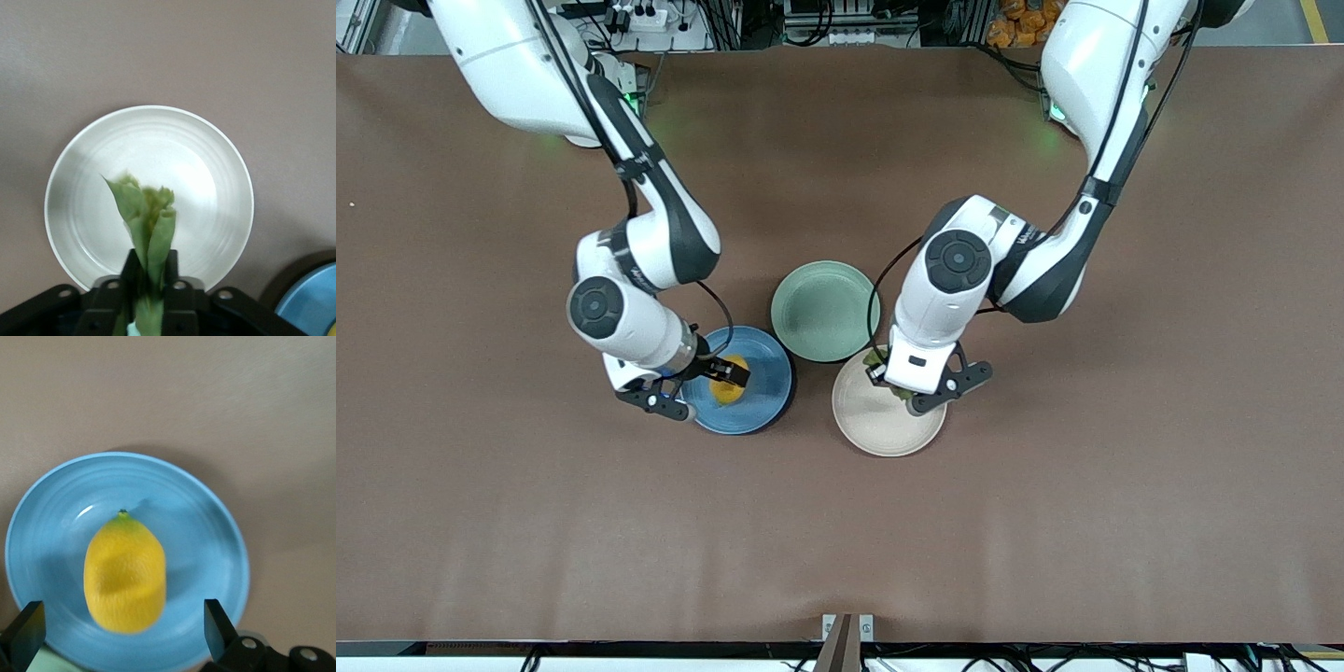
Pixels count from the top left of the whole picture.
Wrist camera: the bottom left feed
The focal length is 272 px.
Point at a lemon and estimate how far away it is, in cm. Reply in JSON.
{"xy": [125, 575], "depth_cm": 17.5}
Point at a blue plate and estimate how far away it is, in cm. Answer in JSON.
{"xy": [197, 518], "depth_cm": 21.2}
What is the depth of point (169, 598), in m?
0.24
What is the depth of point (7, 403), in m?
0.23
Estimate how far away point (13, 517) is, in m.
0.22
